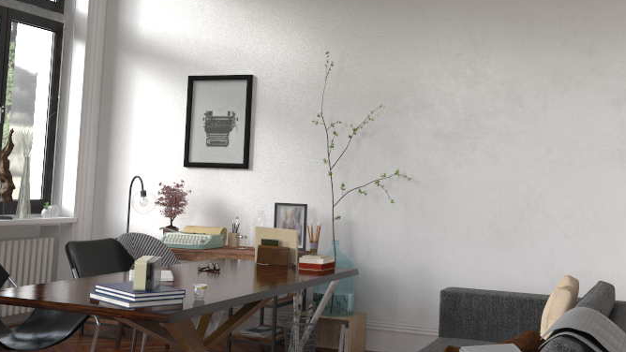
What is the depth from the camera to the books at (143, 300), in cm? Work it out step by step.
Edge pixels: (90, 299), (184, 295)
Physical size across the view: about 41.1 cm
Size in pixels = sqrt((184 - 90)^2 + (299 - 295)^2) = 94 px
Focal length: about 830 px
Depth = focal length * physical size / size in pixels = 830 * 41.1 / 94 = 362.9 cm
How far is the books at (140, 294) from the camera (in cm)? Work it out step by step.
Edge pixels: (95, 287), (184, 296)
Physical size across the view: about 39.3 cm
Size in pixels = sqrt((184 - 95)^2 + (296 - 287)^2) = 89 px
Depth = focal length * physical size / size in pixels = 830 * 39.3 / 89 = 366.5 cm
